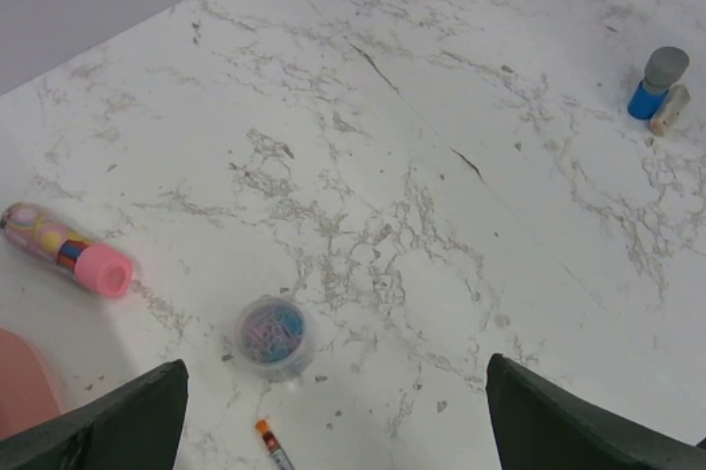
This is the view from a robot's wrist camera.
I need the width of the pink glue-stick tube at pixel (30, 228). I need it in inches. Something like 1.4 in.
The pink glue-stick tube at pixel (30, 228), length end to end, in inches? Looks like 5.3 in.
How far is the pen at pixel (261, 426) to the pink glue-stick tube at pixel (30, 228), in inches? That's roughly 11.0 in.
